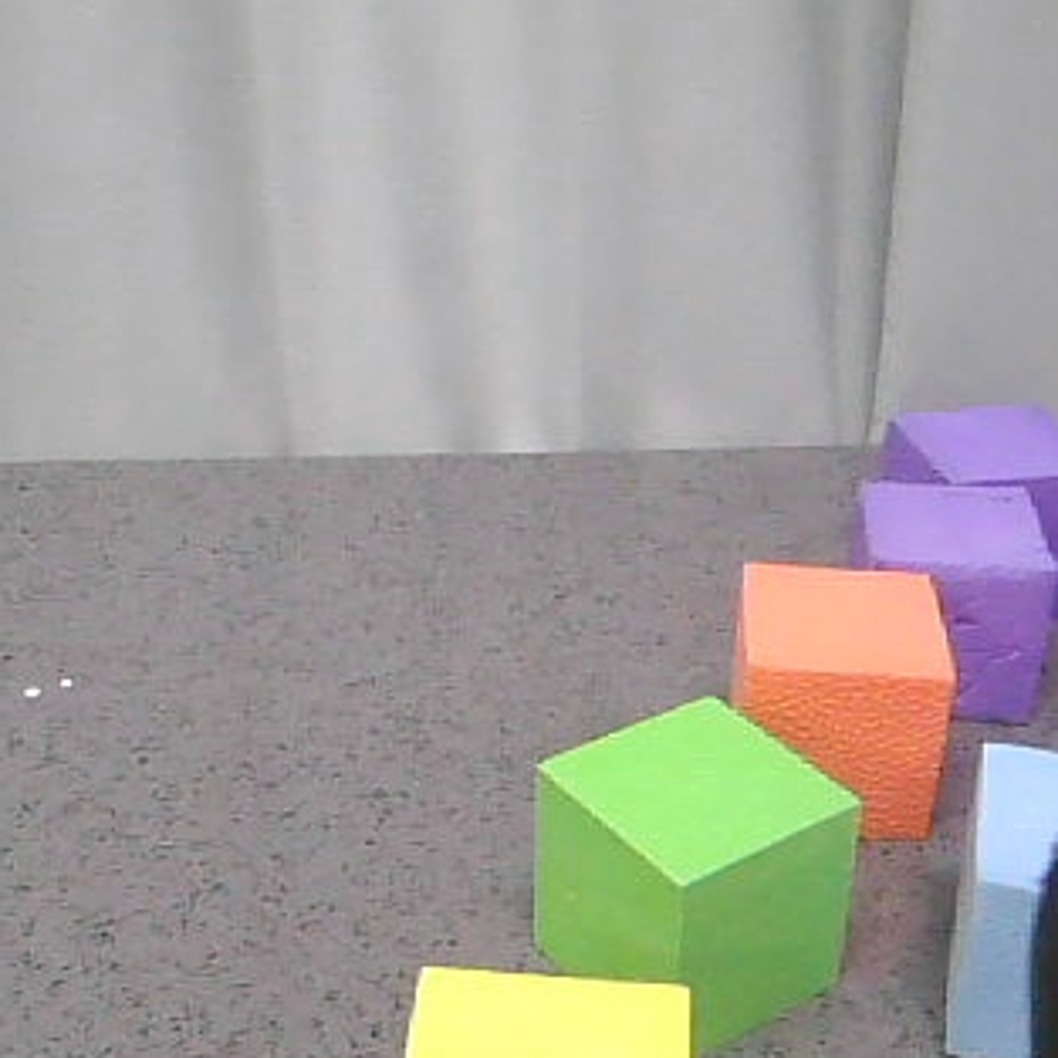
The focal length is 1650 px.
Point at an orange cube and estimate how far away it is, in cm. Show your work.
Pixel: (846, 664)
Endpoints: (733, 695), (946, 707)
Size in the image = √((946 - 733)² + (707 - 695)²) = 213 px
Real size ≈ 6.1 cm
Distance from the camera = focal length · real size / size in the image = 1650 · 6.1 / 213 = 47.3 cm
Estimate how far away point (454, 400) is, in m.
0.730
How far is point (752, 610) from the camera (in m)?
0.503
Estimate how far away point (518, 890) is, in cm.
48.4
